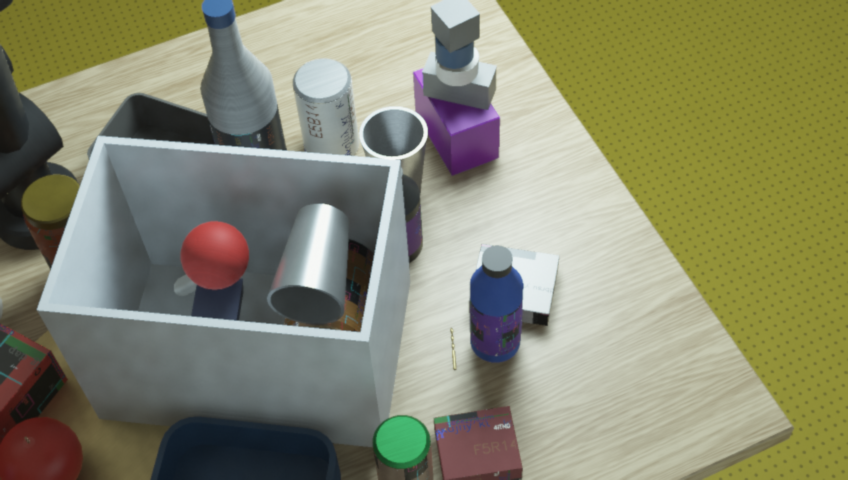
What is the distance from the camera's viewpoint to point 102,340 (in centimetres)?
113.8

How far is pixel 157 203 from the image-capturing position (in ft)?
4.22

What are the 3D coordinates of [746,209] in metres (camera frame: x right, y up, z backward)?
(0.660, 0.062, -2.533)

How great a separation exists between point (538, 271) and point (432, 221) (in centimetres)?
14.7

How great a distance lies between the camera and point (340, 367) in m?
1.12

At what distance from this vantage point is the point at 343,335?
1.08m

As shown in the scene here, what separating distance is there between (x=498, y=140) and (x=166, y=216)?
1.279ft

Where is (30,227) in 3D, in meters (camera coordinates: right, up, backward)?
(-0.403, 0.013, -1.266)

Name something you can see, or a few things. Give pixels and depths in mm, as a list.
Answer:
- bottle (237,87): 1256 mm
- block (455,23): 1298 mm

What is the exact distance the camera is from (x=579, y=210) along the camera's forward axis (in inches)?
55.67

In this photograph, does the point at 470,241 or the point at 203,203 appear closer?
the point at 203,203

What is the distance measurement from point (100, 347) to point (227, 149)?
8.79 inches

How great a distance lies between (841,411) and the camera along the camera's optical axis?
2.27m

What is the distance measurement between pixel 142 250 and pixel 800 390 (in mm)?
1407

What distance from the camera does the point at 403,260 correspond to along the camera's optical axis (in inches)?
50.52

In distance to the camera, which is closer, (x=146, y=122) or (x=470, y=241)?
(x=470, y=241)

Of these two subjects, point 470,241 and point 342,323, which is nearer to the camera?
point 342,323

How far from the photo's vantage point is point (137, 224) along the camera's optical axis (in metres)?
1.32
